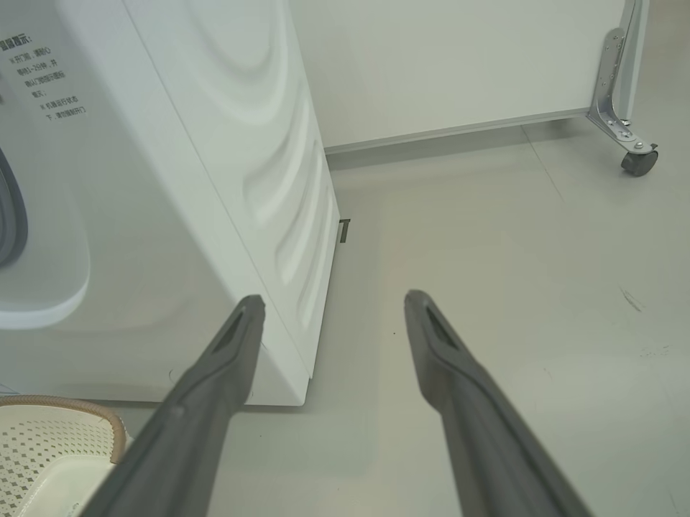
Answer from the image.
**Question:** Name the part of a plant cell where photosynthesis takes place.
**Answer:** The chloroplast

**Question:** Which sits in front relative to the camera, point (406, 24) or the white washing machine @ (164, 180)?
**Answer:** the white washing machine @ (164, 180)

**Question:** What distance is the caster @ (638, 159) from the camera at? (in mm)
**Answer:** 673 millimeters

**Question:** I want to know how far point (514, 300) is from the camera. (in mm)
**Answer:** 546 millimeters

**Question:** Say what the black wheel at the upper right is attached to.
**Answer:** A metal bracket on the white panel's stand

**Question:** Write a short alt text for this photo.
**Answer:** A robot gripper points toward a pale floor beside a white appliance, with a woven-look basket in the corner.

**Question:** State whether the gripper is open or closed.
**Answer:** Open

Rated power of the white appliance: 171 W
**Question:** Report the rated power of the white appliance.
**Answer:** 171 W

